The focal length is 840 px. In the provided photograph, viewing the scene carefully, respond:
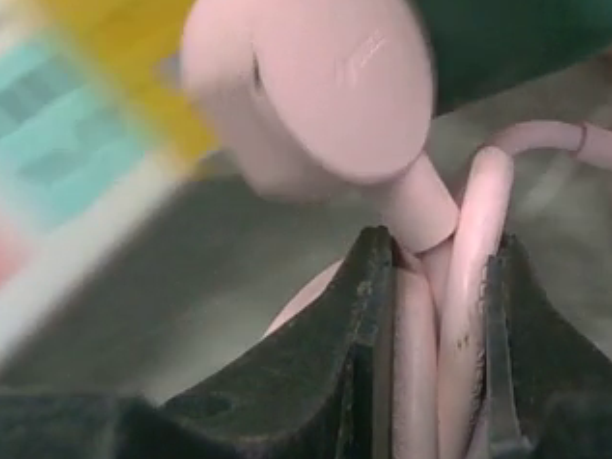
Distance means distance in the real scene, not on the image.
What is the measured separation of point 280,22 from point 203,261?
0.154 meters

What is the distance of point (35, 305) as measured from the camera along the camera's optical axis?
0.172m

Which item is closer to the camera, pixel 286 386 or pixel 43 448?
pixel 43 448

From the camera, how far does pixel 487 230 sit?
0.418 ft

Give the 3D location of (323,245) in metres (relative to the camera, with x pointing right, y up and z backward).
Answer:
(0.006, -0.005, -0.258)

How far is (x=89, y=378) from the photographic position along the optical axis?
24.0 centimetres

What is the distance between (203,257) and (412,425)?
0.483 feet

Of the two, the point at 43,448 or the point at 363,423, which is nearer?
the point at 43,448

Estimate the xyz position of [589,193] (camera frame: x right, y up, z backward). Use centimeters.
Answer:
(9.5, 1.1, -27.0)

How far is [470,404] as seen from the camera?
120 millimetres

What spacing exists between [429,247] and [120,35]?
0.251 ft

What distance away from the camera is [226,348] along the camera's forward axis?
0.245m

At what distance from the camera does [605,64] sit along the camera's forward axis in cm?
28.4

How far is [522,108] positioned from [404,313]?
164mm

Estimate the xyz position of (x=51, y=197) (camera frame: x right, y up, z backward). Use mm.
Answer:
(-48, 7, -175)

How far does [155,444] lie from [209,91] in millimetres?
71

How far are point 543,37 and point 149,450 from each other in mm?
91

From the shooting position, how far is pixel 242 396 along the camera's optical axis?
81mm

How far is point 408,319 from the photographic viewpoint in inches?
4.94

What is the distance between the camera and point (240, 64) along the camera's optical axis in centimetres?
10.4
